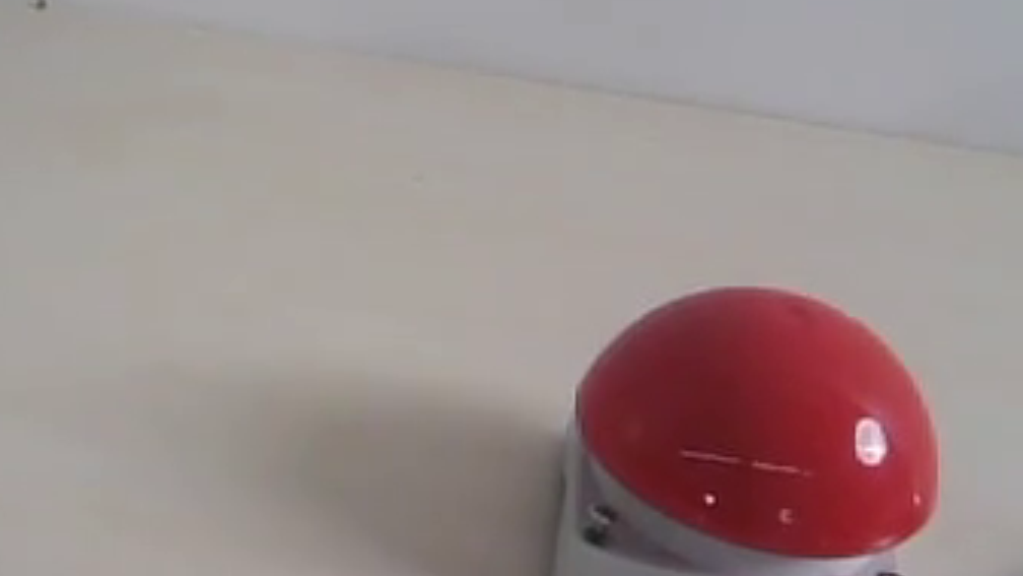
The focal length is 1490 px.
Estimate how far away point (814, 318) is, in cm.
37.2
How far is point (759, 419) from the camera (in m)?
0.352
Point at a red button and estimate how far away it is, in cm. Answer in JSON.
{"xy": [750, 409], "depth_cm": 35.3}
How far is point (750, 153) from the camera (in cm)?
63.7
